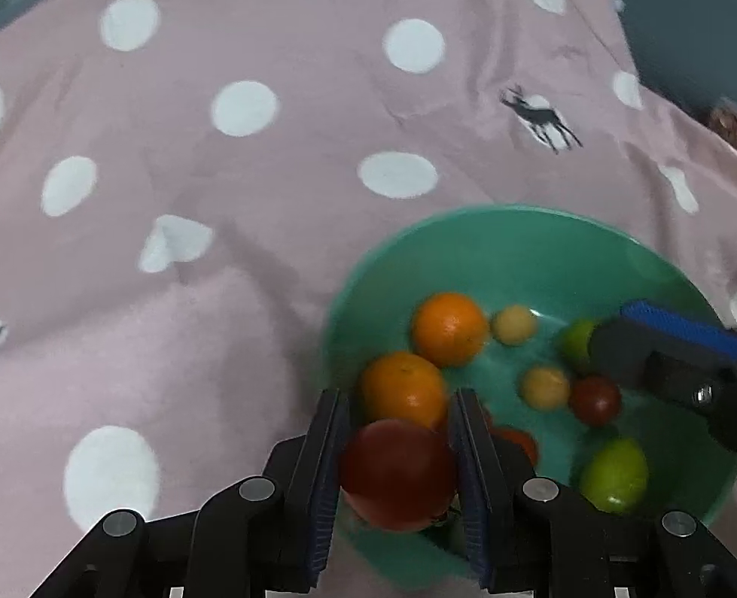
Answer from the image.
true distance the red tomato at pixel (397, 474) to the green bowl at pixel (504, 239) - 196 millimetres
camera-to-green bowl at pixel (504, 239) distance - 264 millimetres
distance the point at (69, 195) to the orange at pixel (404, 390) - 381 millimetres
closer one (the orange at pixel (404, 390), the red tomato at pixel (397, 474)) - the red tomato
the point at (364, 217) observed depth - 366 millimetres
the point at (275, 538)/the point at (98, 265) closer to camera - the point at (275, 538)
